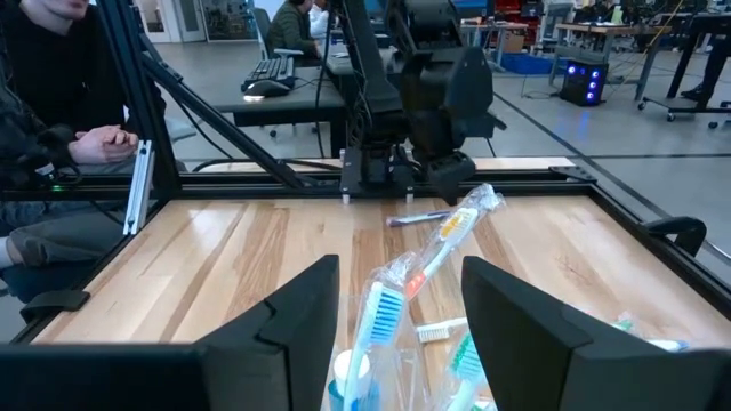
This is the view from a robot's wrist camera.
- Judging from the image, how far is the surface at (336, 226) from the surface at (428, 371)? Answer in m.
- Approximately 0.265 m.
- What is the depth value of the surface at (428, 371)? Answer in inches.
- Looks like 13.1 in.
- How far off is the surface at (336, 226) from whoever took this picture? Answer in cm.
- Roughly 54.7 cm from the viewpoint.
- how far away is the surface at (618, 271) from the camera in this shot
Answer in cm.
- Somewhere near 45.3 cm.
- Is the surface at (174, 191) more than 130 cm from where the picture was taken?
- no
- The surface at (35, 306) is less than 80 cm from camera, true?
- yes
